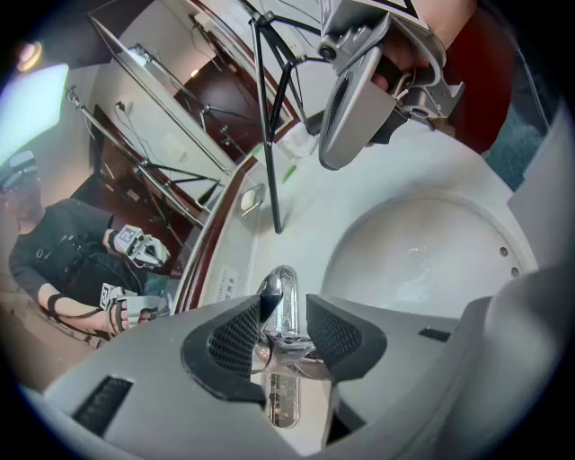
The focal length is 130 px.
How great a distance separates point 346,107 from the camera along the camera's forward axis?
0.220 feet

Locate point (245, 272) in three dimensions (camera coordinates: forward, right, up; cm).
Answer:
(28.8, -9.0, -10.1)

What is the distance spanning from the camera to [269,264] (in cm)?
28.3

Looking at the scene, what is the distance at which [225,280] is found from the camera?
0.771 feet

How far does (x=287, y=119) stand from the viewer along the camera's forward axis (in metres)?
0.500

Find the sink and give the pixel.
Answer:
(422,269)

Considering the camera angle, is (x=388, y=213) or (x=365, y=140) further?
(x=388, y=213)

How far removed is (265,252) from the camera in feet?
1.023

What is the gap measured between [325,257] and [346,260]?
0.036 metres

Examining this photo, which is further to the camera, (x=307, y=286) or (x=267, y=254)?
(x=267, y=254)

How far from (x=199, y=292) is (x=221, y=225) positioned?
0.142m

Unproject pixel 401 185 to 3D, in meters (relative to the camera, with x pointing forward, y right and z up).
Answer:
(0.214, 0.228, 0.083)

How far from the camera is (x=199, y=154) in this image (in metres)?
0.618

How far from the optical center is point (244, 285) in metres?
0.271

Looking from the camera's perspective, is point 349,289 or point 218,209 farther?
point 218,209

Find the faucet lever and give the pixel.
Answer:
(279,289)

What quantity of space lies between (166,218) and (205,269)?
58.2cm

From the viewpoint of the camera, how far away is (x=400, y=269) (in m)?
0.150

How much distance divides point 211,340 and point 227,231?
256 millimetres
